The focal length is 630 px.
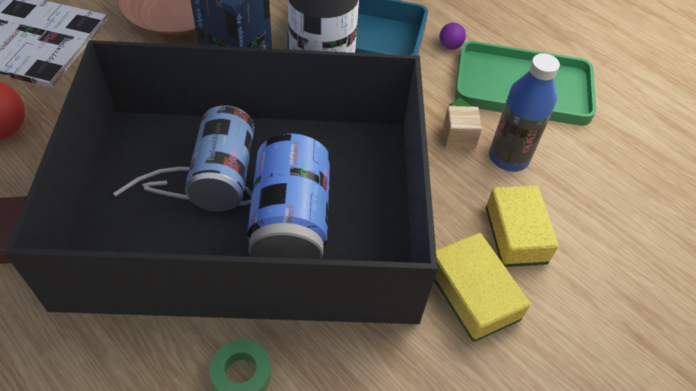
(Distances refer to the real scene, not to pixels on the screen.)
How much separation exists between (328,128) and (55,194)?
348 mm

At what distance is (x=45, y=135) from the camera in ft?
2.700

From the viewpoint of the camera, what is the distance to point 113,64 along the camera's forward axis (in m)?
0.781

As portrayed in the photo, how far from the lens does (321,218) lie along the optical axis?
2.238 ft

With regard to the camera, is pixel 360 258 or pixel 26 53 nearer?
pixel 360 258

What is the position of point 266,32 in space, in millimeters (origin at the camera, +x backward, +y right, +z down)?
(-889, -115, -229)

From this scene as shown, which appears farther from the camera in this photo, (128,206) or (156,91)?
(156,91)

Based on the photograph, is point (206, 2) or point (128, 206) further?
point (206, 2)

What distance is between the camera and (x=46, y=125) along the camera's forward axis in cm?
83.3

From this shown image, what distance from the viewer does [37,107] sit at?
0.852 metres

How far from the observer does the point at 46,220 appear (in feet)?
2.133

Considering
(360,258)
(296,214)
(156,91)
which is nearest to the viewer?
(296,214)

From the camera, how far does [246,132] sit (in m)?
0.769

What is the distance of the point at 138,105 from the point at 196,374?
381 millimetres

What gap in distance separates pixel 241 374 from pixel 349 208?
0.238 m

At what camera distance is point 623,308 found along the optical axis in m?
0.712

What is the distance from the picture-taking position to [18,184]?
77.4 cm

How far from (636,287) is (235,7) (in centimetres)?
59.3

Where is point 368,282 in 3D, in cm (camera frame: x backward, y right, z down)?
(-61.5, 2.0, 8.5)

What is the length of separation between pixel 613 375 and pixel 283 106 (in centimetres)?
50.7

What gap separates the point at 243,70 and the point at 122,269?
305 millimetres

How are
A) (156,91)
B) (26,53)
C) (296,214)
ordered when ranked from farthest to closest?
(26,53) > (156,91) > (296,214)

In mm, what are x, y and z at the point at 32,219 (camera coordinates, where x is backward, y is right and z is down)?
(-619, -310, 23)
